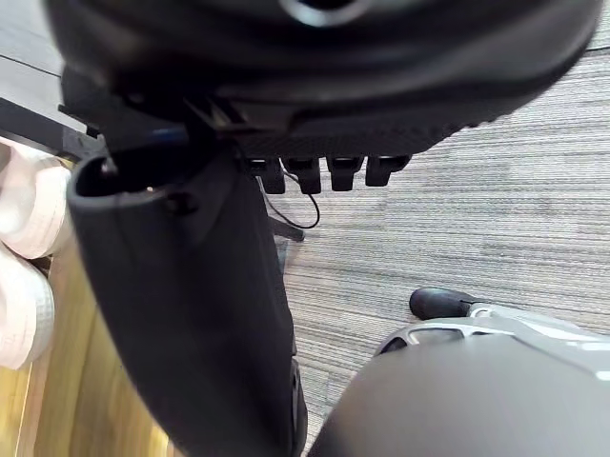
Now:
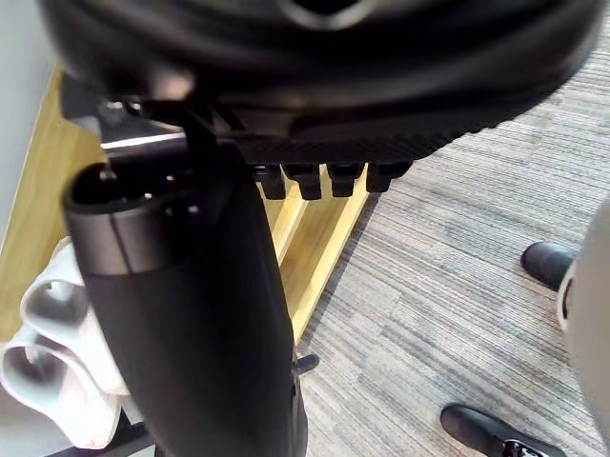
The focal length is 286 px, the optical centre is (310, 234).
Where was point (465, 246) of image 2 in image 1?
[365, 309]
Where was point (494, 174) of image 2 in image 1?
[365, 240]
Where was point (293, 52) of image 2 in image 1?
on the gripper
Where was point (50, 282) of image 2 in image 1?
out of view
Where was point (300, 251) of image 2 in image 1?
hidden
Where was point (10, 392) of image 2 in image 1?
out of view
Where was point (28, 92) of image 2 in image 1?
out of view
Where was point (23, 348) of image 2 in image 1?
out of view
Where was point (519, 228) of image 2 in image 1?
[400, 281]
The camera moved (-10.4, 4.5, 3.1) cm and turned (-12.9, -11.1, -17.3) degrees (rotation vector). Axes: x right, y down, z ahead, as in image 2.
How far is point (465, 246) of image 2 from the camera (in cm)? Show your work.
Match in image 1: (365, 309)
Lens distortion: small
Corrected for the turn = (365, 309) rotated by (12.9, 11.1, 17.3) degrees = (405, 267)
Parallax in x = 405 - 465 = -60 px
Pixels from centre = 405 - 310 = 95 px
Depth = (focal length · move right - pixels from centre · move ahead) / parallax = (286 · (-10.4) - 95 · 3.1) / (-60) = (-2974.4 - 294.5) / (-60) = -3268.9 / (-60) = 54.5 cm
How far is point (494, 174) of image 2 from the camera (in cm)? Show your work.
Match in image 1: (365, 240)
Lens distortion: small
Corrected for the turn = (365, 240) rotated by (12.9, 11.1, 17.3) degrees = (431, 200)
Parallax in x = 431 - 494 = -63 px
Pixels from centre = 431 - 310 = 121 px
Depth = (focal length · move right - pixels from centre · move ahead) / parallax = (286 · (-10.4) - 121 · 3.1) / (-63) = (-2974.4 - 375.1) / (-63) = -3349.5 / (-63) = 53.2 cm
